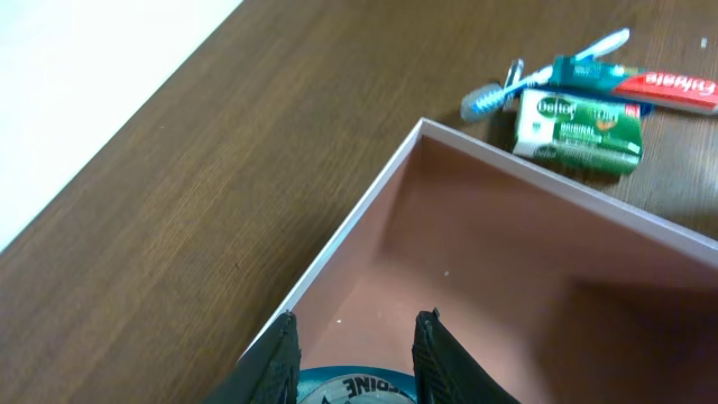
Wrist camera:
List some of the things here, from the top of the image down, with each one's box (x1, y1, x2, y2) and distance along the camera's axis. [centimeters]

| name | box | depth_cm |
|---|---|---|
| blue toothbrush | [460, 28, 629, 122] | 30.6 |
| red toothpaste tube | [550, 56, 718, 114] | 29.2 |
| green soap box | [513, 90, 643, 174] | 27.1 |
| open cardboard box | [267, 120, 718, 404] | 24.3 |

